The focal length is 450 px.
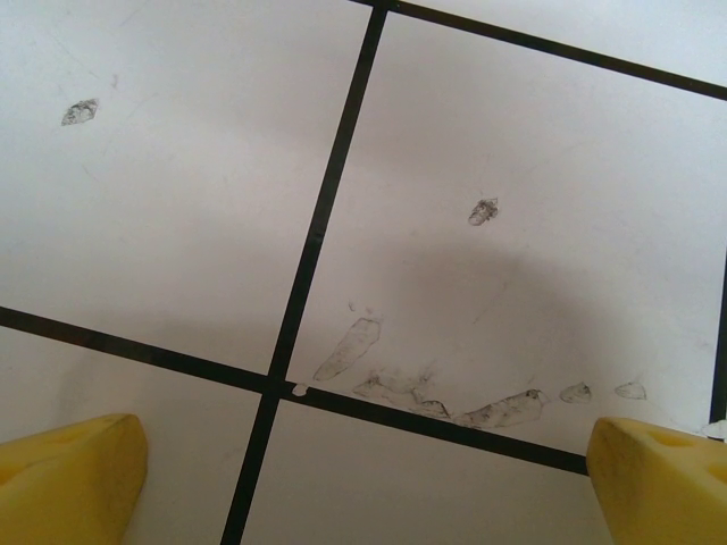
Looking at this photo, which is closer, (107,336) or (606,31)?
(107,336)

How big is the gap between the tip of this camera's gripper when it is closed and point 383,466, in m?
0.008

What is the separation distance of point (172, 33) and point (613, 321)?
0.129m

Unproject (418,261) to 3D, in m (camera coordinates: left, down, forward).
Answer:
(-0.013, -0.003, 0.105)

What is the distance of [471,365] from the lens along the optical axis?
0.332ft

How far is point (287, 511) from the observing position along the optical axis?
0.094 metres

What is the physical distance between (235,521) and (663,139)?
0.447 ft

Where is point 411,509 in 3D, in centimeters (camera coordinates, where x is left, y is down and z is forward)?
(-1.1, 5.0, 9.5)

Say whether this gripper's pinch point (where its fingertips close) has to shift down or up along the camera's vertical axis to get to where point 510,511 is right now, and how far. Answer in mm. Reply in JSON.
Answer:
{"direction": "down", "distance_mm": 17}

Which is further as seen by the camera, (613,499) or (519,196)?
(519,196)

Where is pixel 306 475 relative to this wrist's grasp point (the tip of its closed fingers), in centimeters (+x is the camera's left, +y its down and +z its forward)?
(1.3, 0.8, 0.2)

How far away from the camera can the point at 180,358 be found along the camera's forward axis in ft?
0.322

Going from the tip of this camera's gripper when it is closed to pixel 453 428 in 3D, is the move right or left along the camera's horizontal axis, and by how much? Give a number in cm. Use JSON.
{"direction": "right", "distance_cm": 1.9}

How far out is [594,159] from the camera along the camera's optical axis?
0.366 ft

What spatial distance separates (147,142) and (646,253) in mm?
123

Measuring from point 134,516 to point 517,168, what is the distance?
0.380 feet

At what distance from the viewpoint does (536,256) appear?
106 millimetres

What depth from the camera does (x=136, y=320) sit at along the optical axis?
0.325ft

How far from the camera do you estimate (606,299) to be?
105 mm

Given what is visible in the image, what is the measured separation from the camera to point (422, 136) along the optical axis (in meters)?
0.110

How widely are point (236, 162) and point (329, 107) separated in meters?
0.027

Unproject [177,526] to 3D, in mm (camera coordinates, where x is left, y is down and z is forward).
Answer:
(38, 52, 92)

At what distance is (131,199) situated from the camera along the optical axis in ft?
0.340

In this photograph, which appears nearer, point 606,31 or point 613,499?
point 613,499
